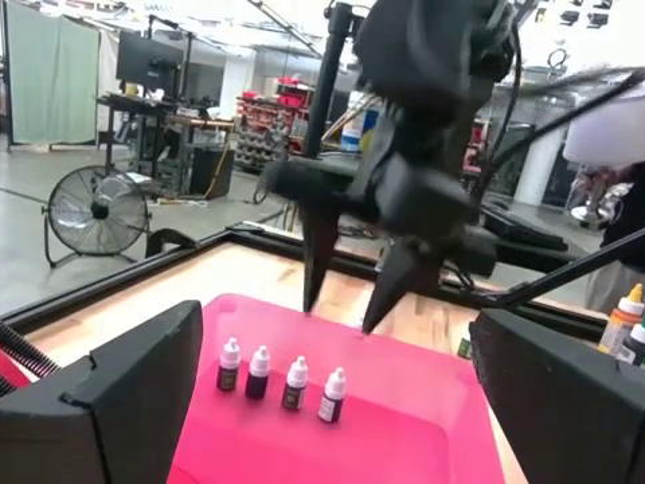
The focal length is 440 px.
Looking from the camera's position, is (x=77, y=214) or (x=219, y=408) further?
(x=77, y=214)

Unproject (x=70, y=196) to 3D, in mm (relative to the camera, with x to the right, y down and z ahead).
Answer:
(-1445, -258, 2415)

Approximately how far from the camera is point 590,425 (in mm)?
72

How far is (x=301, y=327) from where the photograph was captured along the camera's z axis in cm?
45.6

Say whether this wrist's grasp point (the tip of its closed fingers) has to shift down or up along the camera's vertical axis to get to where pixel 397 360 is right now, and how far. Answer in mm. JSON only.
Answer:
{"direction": "down", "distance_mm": 99}

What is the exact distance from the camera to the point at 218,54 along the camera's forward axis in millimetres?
4622

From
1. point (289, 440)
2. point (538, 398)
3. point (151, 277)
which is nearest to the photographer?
point (538, 398)

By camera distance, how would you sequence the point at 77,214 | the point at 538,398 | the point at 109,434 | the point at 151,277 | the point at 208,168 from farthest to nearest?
the point at 208,168 → the point at 77,214 → the point at 151,277 → the point at 538,398 → the point at 109,434

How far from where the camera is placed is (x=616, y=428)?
67 mm

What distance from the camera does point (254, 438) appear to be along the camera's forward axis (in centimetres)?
37.3

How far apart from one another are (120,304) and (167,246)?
243 mm

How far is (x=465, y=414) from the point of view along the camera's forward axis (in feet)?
1.30

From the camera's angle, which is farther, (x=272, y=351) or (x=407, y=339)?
(x=407, y=339)

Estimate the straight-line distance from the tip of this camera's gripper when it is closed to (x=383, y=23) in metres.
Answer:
0.20

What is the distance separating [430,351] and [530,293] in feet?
1.76

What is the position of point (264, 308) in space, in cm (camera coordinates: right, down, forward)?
(-6.3, 7.1, 46.3)

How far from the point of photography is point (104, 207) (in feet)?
8.13

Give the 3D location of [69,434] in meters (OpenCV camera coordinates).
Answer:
(-0.030, 0.023, 0.050)

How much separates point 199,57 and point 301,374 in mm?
4868

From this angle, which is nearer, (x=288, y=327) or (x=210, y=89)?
(x=288, y=327)

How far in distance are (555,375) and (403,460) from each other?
35.0cm

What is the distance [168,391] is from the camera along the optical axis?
3.14 inches

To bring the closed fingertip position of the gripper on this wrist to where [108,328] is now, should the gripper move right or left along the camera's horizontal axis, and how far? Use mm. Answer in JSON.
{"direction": "left", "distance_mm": 259}

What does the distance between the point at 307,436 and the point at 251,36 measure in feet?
16.04

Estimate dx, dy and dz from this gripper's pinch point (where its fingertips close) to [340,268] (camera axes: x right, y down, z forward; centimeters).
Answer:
(3.2, 3.6, 82.3)

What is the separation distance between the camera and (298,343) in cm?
45.9

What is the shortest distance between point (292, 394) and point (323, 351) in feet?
0.20
